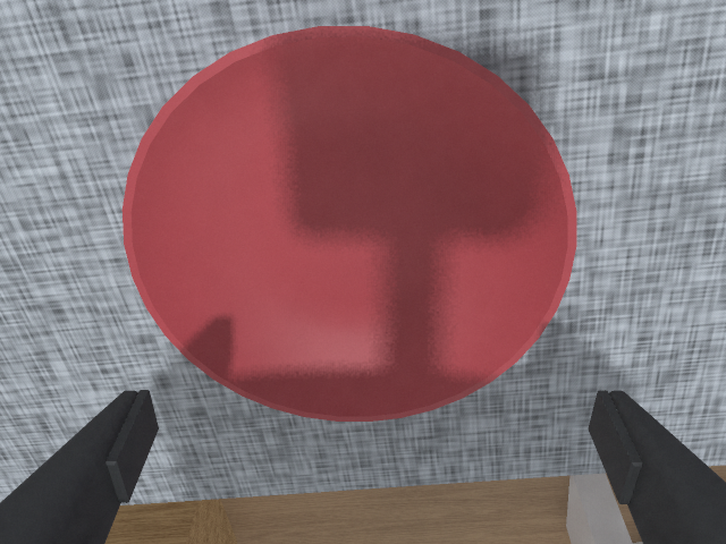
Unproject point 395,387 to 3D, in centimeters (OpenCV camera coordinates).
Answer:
(1.4, 4.8, 25.5)

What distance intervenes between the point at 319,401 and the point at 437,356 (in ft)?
0.17

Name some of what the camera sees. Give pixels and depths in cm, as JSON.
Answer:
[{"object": "bowl", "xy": [349, 223], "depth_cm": 23.4}]

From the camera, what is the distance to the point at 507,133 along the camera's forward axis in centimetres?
19.7

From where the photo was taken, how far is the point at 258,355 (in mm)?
252

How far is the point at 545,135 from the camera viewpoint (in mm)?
187

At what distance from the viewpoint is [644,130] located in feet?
0.71

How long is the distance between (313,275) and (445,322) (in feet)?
0.19

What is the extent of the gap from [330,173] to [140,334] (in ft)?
0.39

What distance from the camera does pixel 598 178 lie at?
226 millimetres

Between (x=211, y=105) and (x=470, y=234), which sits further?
(x=470, y=234)

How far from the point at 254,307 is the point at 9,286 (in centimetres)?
10.6

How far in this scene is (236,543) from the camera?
183.0cm

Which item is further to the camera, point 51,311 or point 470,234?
point 51,311

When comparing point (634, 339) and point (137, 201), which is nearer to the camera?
point (137, 201)

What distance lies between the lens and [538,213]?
212mm

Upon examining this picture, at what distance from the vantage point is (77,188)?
233mm

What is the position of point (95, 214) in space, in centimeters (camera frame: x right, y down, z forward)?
(-10.5, -2.3, 23.9)
